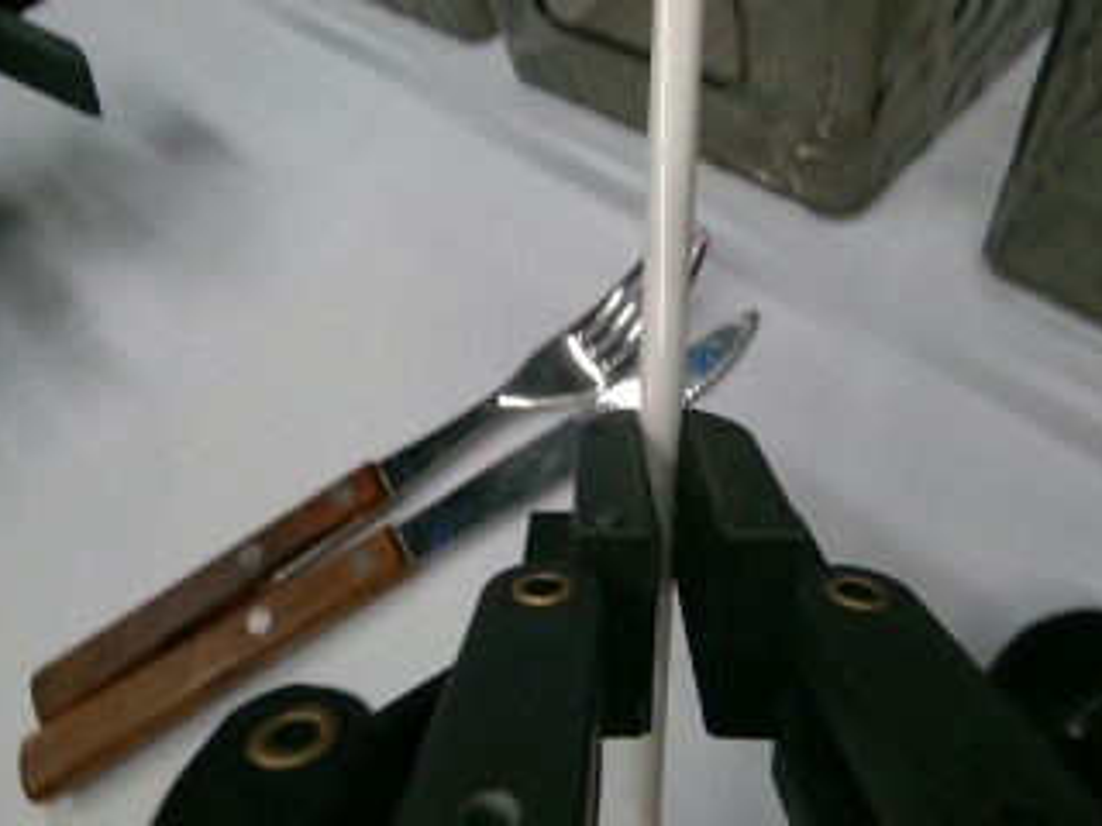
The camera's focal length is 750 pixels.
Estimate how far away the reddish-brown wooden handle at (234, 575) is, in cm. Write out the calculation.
Physical size ≈ 9.4 cm
Opposite edges: (36, 702), (382, 482)
Size in the image = √((382 - 36)² + (702 - 482)²) = 410 px
Depth = focal length × physical size / size in the image = 750 × 9.4 / 410 = 17.2 cm
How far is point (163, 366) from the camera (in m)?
0.245
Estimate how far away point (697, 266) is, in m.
0.211
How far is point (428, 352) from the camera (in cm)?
22.0
